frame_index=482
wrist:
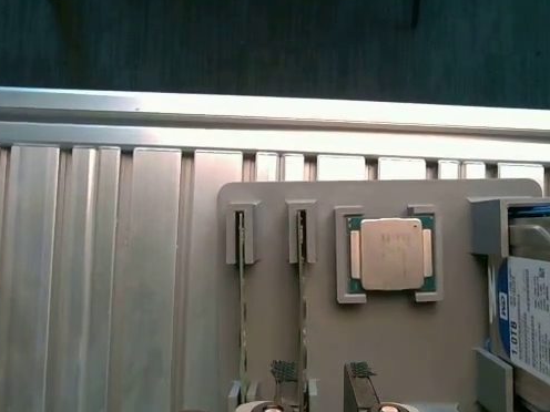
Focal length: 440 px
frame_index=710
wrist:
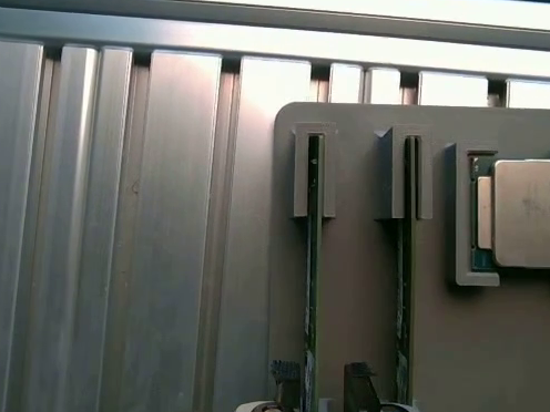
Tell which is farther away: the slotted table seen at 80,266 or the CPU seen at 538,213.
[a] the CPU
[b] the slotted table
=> [b] the slotted table
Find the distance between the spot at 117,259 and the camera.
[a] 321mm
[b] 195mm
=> [b] 195mm
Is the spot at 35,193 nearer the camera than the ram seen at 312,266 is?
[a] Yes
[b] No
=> [b] No
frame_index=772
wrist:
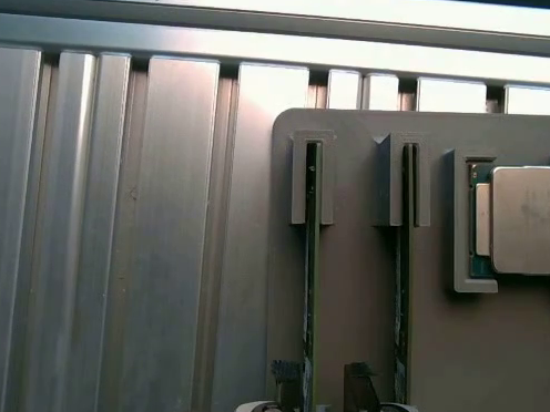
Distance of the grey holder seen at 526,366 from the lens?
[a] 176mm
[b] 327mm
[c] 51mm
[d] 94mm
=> [a] 176mm
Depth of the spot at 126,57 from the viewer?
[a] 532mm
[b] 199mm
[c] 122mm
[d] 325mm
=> [b] 199mm
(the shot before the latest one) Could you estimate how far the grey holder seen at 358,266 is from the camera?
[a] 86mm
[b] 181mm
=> [b] 181mm
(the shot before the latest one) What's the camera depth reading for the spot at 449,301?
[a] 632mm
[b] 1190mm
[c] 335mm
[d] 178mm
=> [d] 178mm
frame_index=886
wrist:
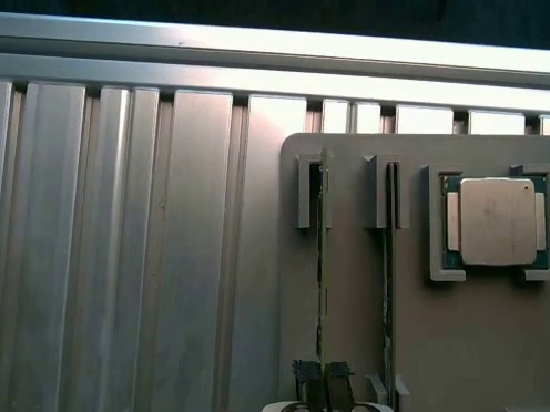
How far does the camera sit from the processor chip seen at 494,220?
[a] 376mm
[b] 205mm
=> [b] 205mm
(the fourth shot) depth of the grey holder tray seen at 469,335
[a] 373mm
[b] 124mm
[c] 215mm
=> [c] 215mm
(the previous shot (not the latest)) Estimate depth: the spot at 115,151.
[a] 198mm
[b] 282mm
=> [a] 198mm
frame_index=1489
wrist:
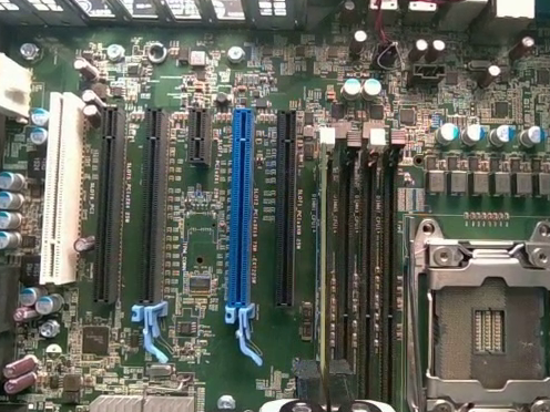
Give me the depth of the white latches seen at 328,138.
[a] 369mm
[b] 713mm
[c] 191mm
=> [c] 191mm
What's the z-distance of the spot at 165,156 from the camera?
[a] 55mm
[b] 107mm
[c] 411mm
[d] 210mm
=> [d] 210mm
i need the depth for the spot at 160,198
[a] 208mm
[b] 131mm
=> [a] 208mm
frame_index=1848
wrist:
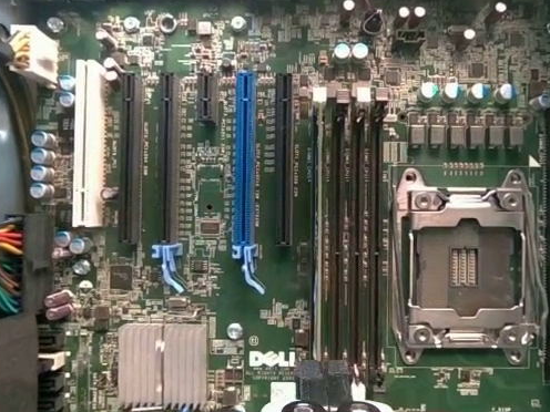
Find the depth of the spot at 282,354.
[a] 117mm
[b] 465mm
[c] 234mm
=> [c] 234mm
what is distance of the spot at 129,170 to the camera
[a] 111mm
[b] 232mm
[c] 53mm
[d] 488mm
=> [b] 232mm
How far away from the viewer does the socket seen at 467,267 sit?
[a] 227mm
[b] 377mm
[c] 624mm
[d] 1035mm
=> [a] 227mm
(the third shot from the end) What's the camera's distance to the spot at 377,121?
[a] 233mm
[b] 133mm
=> [a] 233mm
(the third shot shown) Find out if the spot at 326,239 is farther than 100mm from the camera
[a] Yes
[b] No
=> [a] Yes
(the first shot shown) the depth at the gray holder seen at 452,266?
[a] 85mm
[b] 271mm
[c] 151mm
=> [b] 271mm
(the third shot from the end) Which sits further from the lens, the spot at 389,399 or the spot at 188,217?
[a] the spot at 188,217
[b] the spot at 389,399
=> [a] the spot at 188,217
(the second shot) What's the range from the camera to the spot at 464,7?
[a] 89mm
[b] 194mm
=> [b] 194mm
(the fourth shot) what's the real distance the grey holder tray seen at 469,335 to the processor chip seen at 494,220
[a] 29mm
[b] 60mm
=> [b] 60mm
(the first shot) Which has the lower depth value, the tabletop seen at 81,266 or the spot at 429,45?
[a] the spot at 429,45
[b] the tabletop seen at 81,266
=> [b] the tabletop seen at 81,266
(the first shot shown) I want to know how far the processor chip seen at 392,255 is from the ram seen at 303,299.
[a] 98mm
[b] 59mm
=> [b] 59mm
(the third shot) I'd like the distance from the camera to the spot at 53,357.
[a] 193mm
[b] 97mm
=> [a] 193mm
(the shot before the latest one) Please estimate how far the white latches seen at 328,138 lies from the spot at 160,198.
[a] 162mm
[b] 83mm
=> [b] 83mm
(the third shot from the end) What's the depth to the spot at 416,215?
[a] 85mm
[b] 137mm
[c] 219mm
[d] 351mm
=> [c] 219mm
